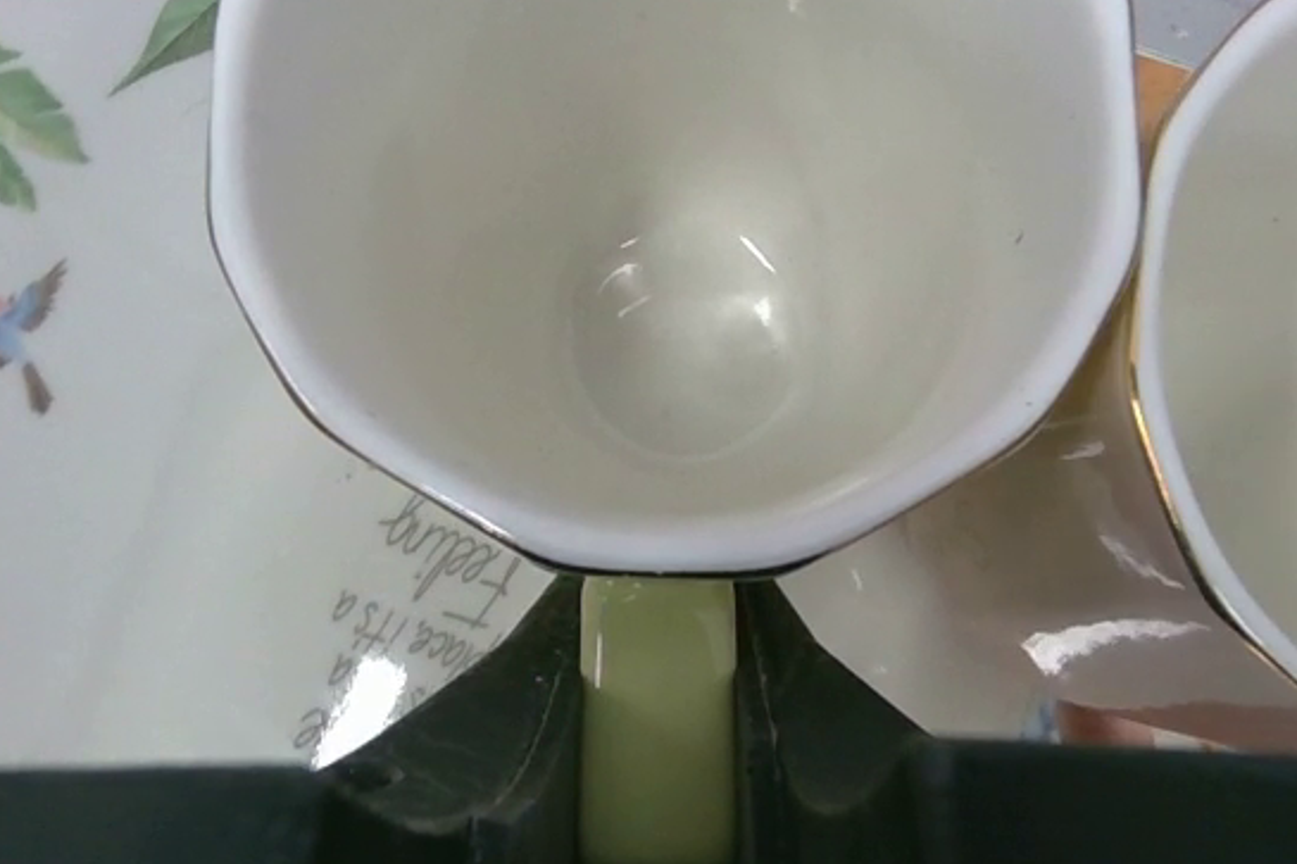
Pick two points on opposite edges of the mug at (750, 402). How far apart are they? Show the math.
Actual size ≈ 6.1 cm
Edge pixels: (301, 402), (1050, 402)
Apparent size = 1050 - 301 = 749 px
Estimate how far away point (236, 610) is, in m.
0.20
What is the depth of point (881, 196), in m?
0.12
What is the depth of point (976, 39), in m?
0.10
